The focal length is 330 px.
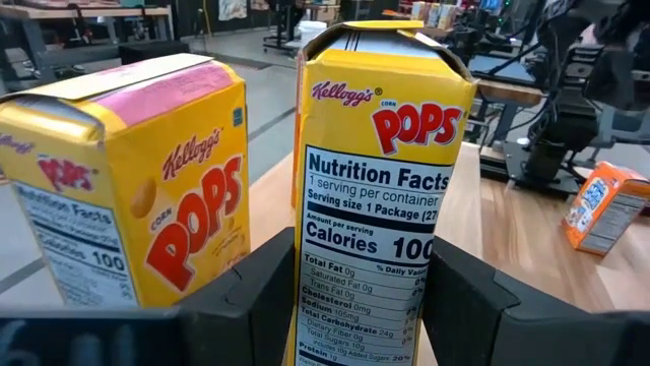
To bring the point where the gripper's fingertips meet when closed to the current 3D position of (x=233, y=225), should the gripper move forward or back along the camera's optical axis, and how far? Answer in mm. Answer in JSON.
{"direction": "forward", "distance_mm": 43}

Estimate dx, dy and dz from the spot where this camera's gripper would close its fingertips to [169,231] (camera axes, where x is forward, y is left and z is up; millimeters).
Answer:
(0, 63, 4)

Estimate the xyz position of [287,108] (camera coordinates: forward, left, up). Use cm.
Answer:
(350.4, 41.7, 82.3)

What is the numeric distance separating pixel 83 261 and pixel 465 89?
11.9 cm

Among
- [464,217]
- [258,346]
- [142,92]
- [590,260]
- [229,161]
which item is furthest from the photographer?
[590,260]

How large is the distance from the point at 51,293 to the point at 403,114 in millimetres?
1765

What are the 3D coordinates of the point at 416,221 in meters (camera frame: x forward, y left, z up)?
(0.076, -0.021, -0.008)

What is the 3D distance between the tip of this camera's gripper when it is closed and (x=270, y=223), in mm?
147

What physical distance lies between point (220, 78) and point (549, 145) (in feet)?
2.219

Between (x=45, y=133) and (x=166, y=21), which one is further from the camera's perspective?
(x=166, y=21)

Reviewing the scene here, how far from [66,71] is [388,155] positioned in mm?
3842

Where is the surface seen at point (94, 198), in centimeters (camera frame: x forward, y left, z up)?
(8.6, 6.1, -0.3)

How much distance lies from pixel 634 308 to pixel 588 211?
140 millimetres

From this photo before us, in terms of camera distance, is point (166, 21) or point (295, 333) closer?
point (295, 333)

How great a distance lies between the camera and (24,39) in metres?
2.501

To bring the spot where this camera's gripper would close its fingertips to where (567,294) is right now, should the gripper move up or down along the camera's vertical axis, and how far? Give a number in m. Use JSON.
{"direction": "down", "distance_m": 0.120}

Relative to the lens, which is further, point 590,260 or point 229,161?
point 590,260

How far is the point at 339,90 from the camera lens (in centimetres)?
7.1

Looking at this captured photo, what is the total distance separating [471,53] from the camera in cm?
159.2

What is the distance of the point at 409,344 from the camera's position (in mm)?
87

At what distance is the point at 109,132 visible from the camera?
81 millimetres

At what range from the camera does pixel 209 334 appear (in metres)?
0.044

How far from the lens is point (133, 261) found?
0.096 meters

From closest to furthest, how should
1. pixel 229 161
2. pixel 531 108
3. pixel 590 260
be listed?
pixel 229 161 → pixel 590 260 → pixel 531 108

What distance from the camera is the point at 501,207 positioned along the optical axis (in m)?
0.583

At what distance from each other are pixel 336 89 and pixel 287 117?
10.767 ft

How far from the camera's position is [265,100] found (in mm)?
3676
